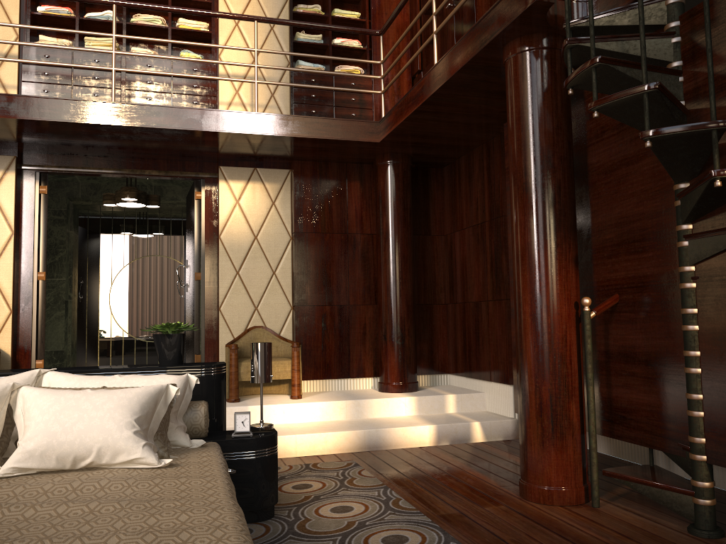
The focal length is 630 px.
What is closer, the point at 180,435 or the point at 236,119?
the point at 180,435

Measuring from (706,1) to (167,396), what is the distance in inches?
92.7

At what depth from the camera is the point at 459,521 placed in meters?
2.64

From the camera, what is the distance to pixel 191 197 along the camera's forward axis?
553cm

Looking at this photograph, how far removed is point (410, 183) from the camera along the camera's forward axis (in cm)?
516

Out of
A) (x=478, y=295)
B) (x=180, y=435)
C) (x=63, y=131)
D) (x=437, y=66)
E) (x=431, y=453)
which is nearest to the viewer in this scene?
(x=180, y=435)

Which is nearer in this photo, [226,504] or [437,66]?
[226,504]

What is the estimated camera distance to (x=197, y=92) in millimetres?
5224

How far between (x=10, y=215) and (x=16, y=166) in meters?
0.39

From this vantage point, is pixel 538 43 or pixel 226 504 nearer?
pixel 226 504

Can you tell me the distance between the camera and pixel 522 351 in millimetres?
2985

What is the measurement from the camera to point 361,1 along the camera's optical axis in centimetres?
594

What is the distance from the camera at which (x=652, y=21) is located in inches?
103

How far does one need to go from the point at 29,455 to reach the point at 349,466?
2.03m

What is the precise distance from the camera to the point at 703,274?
2.44 meters

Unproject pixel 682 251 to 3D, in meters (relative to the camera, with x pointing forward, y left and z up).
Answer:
(2.51, -1.27, 0.08)

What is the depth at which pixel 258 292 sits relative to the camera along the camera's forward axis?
517cm

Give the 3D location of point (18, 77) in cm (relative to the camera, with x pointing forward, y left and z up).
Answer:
(480, 263, 149)

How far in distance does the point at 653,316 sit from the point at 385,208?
2.72m

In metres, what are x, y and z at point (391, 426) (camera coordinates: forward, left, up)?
(4.23, -0.19, -1.04)

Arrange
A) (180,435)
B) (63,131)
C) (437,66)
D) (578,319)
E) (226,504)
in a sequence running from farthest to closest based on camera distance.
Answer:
(63,131) → (437,66) → (578,319) → (180,435) → (226,504)

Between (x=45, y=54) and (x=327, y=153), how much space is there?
2.33 meters

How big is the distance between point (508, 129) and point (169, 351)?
1.95 m
